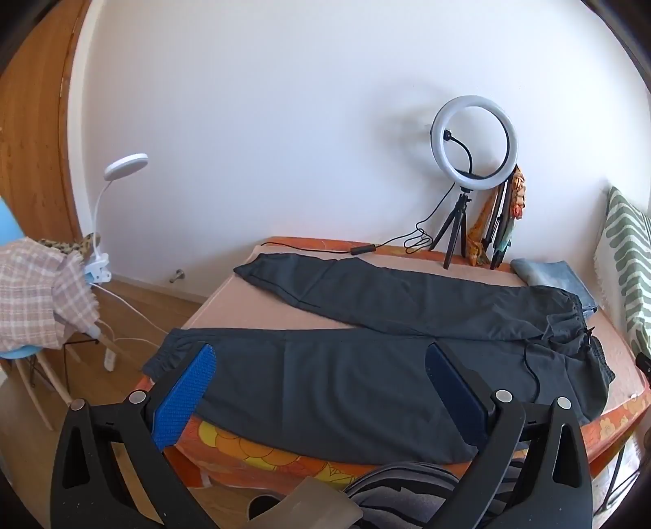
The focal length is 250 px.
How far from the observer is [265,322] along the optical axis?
1.322 feet

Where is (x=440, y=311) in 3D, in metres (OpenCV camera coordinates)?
(0.218, 0.075, 0.417)

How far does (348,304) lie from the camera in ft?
1.439

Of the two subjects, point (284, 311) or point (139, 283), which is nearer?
point (284, 311)

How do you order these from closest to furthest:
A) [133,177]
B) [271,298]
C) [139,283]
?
1. [271,298]
2. [133,177]
3. [139,283]

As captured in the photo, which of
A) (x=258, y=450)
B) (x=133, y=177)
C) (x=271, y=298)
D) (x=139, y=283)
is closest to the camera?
(x=258, y=450)

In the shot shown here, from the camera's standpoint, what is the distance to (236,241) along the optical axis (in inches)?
31.41

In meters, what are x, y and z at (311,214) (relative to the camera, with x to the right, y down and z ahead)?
(-0.030, -0.157, 0.703)

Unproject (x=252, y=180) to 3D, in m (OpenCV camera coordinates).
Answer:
(-0.201, -0.262, 0.681)

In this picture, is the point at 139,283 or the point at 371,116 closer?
the point at 371,116

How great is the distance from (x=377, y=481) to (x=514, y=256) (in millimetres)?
809

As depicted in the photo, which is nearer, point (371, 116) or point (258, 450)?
point (258, 450)

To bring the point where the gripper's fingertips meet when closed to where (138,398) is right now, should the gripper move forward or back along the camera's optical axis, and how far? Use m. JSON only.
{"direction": "back", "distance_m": 0.072}

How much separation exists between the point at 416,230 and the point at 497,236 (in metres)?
0.237

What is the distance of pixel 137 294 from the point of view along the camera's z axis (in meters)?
0.983

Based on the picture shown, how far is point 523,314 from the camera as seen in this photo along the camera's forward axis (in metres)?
0.391

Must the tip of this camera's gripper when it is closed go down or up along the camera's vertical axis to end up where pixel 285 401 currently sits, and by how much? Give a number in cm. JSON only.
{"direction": "down", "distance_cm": 12.3}

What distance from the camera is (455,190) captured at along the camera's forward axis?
576mm

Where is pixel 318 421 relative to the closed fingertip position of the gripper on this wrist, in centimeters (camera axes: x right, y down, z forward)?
(-0.3, 13.6, 11.5)

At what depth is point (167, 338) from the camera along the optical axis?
1.118ft

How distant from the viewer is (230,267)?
2.815 feet

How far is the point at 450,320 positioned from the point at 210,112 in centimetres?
81.0

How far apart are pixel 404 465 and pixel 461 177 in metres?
0.576

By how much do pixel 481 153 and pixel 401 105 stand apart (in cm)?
24.1

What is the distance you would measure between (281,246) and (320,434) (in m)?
0.517

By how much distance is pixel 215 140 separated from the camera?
0.632 meters

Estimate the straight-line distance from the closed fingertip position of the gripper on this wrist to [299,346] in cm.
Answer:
23.6
